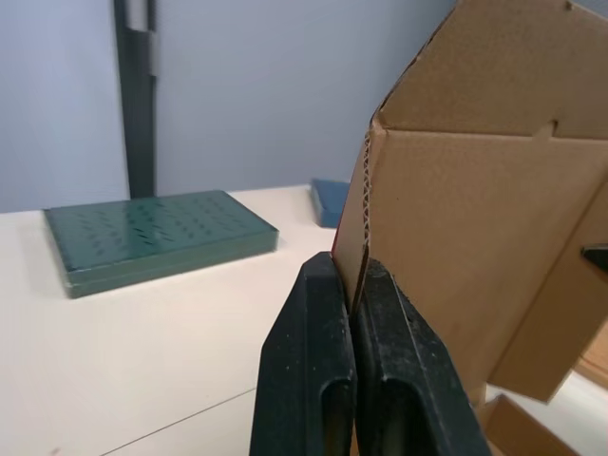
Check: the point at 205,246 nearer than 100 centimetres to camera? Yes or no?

Yes.

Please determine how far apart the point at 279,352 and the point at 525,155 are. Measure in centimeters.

12.5 centimetres.

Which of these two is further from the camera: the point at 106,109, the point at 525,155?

The point at 106,109.

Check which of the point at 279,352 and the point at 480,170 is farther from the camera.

The point at 480,170.

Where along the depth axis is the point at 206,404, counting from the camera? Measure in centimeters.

27.7 centimetres.

